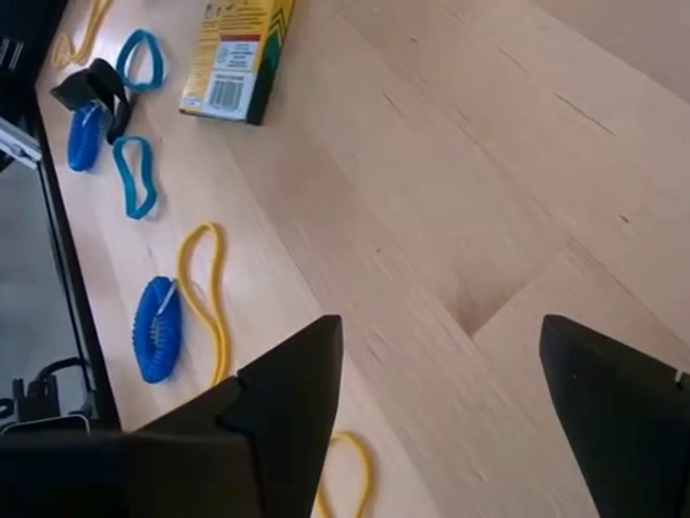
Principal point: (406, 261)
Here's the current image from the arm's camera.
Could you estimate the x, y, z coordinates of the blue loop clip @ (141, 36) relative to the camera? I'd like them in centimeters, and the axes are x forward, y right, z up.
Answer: (34.8, -19.6, 16.5)
